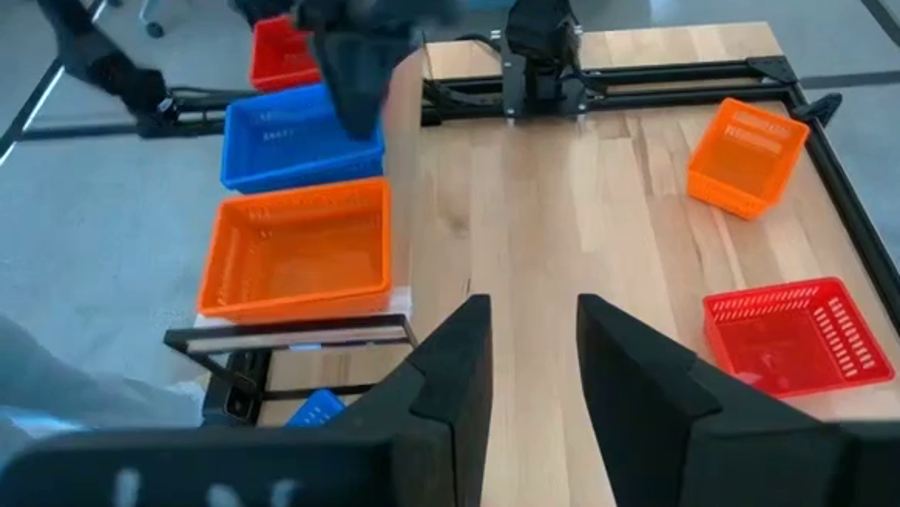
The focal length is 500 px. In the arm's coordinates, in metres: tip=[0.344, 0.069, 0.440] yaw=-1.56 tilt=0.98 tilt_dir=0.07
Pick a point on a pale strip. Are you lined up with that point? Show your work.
Pale strip: at (399, 300)
Where the gripper would land, going straight down: below the image
Gap right in the image ≈ -0.120 m
Gap up in the image ≈ 0.159 m
Image right, in the arm's axes = (cos(yaw), sin(yaw)) = (cos(-1.56), sin(-1.56)) = (0.011, -1.000)
Image up, in the arm's axes = (-sin(yaw), cos(yaw)) = (1.000, 0.011)
Move = gap right × image right + gap up × image up = -0.120 × (0.011, -1.000) + 0.159 × (1.000, 0.011) = (0.158, 0.122) m
Target = tip + move = (0.344, 0.069) + (0.158, 0.122) = (0.502, 0.191) m
Length of the move = √(0.158² + 0.122²) = 0.200 m
Lined up (within 0.02 m)? 0.200 ≥ 0.02, so no
